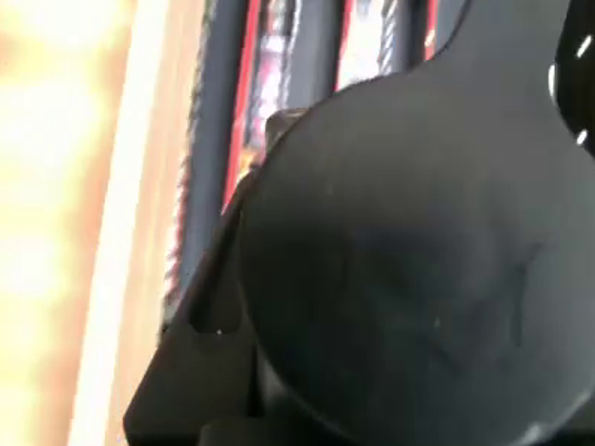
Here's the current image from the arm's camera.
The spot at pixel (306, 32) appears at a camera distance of 2.493 metres.
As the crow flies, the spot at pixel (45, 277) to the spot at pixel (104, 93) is 0.242 metres.
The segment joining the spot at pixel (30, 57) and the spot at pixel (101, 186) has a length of 0.189 metres.
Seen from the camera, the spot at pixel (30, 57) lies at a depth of 0.619 metres.
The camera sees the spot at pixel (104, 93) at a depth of 0.628 metres.
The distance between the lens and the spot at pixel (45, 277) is 0.605 metres.
